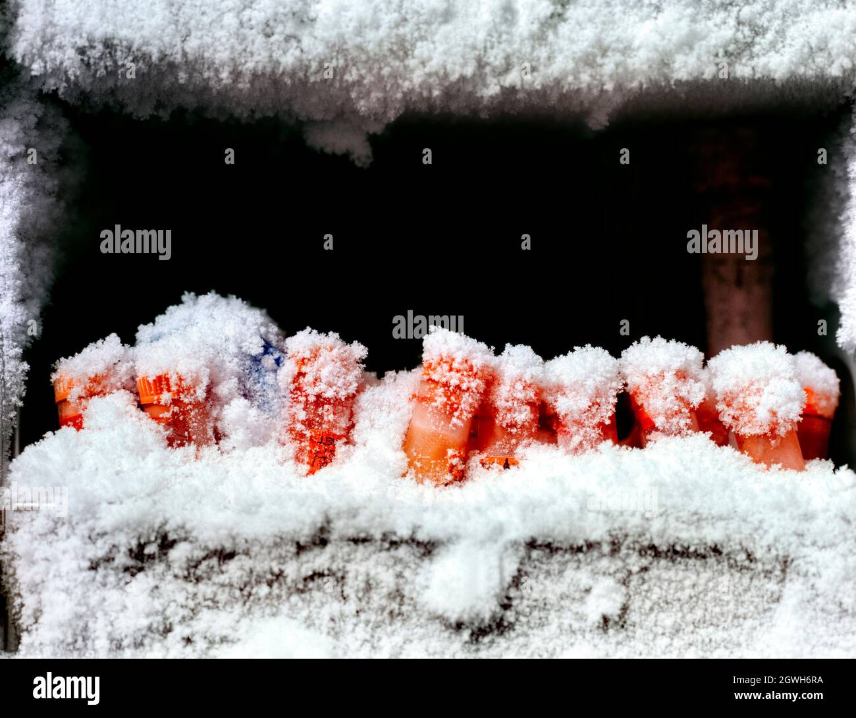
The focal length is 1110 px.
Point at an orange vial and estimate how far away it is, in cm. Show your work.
Location: (446, 406)
Edge pixels: (430, 480), (459, 334)
Size in the image = √((459 - 430)² + (480 - 334)²) = 149 px
True size ≈ 2.8 cm
Distance from the camera = focal length × true size / size in the image = 1110 × 2.8 / 149 = 20.9 cm
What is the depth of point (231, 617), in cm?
19.6
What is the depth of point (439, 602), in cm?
19.5
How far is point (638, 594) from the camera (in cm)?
19.7
